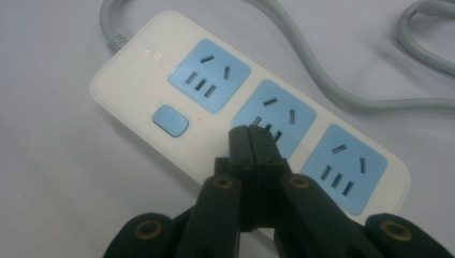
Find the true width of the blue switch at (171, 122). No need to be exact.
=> 11 millimetres
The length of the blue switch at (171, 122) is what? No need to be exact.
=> 18 millimetres
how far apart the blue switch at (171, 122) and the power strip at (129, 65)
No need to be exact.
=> 41 millimetres
